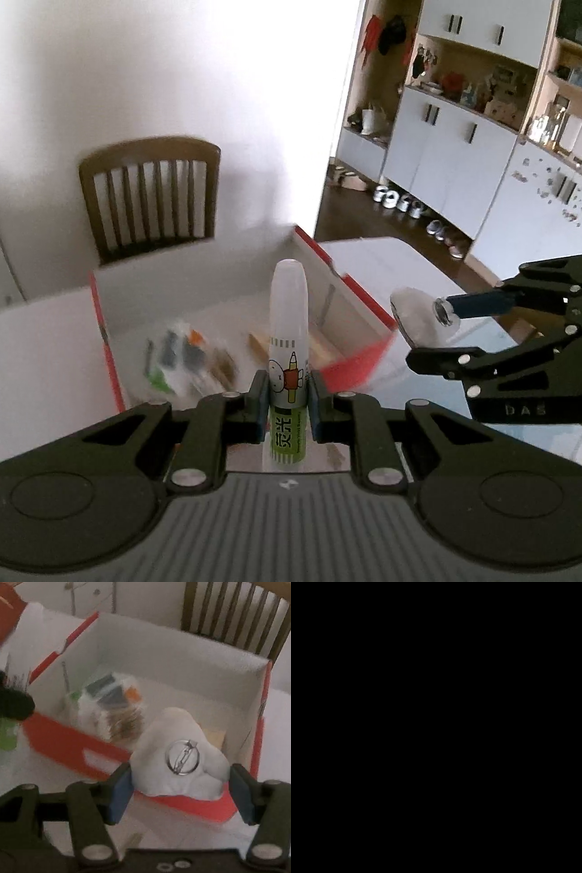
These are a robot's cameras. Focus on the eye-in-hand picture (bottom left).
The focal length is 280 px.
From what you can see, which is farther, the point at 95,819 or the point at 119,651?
the point at 119,651

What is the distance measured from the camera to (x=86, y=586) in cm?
99.1

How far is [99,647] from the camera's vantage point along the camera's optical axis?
470 mm

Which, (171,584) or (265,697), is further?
(171,584)

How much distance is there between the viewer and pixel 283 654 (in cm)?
109.0

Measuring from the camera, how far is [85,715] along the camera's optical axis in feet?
1.24

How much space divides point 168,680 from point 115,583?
93.7cm

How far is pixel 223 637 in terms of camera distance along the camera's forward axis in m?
1.12

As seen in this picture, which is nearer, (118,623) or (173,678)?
(118,623)

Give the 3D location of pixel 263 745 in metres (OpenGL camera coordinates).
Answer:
(0.178, -0.030, -0.411)

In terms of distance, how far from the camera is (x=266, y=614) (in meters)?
0.96

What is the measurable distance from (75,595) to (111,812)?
1024mm

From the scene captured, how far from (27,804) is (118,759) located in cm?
21.0

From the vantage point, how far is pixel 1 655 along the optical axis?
512 mm

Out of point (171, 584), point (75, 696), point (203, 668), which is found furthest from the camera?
point (171, 584)

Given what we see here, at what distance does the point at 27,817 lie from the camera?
0.07 m

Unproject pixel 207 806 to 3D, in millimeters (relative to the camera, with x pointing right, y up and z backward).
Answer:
(67, -88, -305)

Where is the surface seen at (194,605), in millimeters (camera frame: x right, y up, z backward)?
(190, 492, -1081)

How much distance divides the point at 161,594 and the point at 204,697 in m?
0.85

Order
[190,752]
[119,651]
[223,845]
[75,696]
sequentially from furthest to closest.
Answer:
1. [119,651]
2. [75,696]
3. [223,845]
4. [190,752]

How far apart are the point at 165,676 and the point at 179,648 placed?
6.2 cm

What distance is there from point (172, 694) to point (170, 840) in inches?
9.35

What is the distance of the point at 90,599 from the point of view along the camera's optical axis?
1.06m
